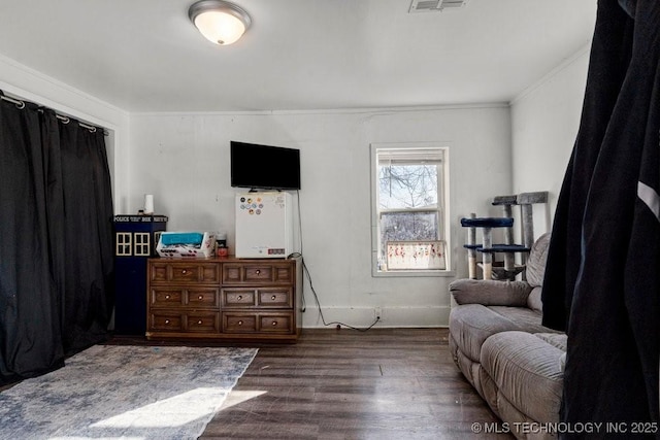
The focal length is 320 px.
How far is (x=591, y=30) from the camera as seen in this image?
2.11 metres

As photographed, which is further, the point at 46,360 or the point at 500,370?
the point at 46,360

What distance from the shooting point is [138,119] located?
3656 millimetres

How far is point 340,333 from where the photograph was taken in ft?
11.0

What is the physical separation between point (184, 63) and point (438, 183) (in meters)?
2.80

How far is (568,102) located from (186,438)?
3484mm

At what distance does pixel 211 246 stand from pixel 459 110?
10.1 ft

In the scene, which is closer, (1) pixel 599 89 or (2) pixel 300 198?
(1) pixel 599 89

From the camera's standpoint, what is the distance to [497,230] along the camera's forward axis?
11.5 feet

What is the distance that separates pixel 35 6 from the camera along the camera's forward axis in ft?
6.03

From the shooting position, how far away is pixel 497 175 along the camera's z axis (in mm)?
3500

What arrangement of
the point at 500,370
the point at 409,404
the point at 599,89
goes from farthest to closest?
the point at 409,404 → the point at 500,370 → the point at 599,89

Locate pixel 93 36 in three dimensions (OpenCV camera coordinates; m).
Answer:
(-1.58, -1.23, 2.13)

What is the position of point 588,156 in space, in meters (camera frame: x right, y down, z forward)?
(0.58, -0.14, 0.72)

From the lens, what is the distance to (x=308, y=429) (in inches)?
70.6

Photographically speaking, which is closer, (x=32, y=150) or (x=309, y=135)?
(x=32, y=150)

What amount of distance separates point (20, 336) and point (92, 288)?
790mm

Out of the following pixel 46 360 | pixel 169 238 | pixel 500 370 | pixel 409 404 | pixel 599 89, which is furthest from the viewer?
pixel 169 238

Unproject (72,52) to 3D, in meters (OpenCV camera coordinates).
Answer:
(-1.89, -1.23, 2.34)

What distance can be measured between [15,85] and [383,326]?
3894 millimetres

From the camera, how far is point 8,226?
2389 millimetres

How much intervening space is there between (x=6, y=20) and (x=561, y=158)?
4016 millimetres

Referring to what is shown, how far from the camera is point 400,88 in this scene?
3.02 meters
